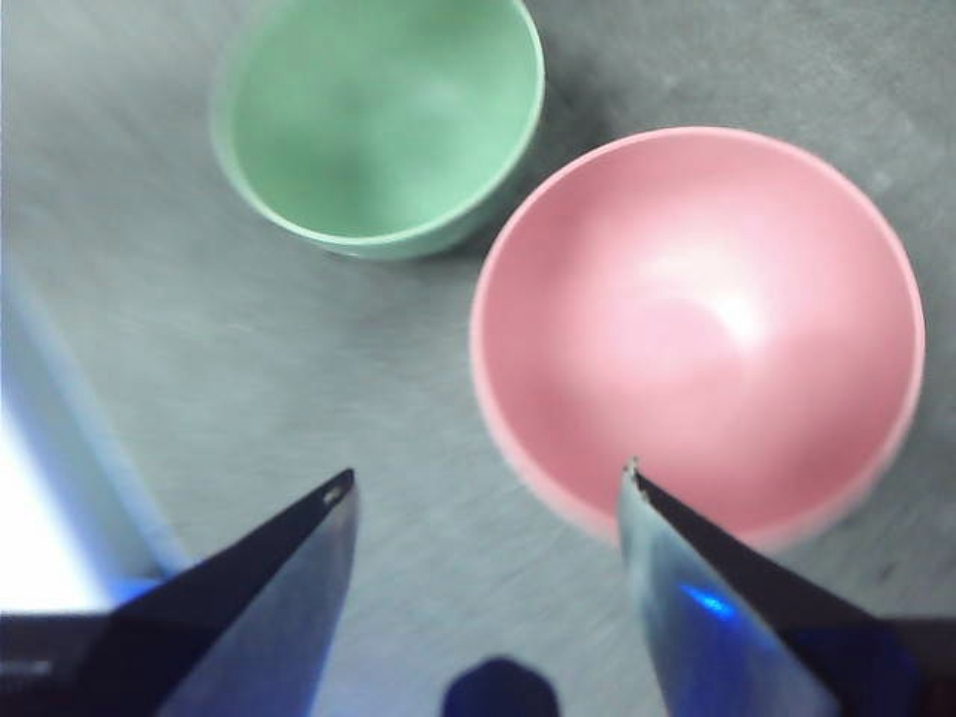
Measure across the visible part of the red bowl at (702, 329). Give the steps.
Actual size ≈ 15.6 cm
Opposite edges: (470, 324), (924, 347)
Size in the image = sqrt((924 - 470)^2 + (347 - 324)^2) = 455 px
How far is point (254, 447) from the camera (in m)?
0.335
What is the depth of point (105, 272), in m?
0.373
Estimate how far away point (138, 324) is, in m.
0.362
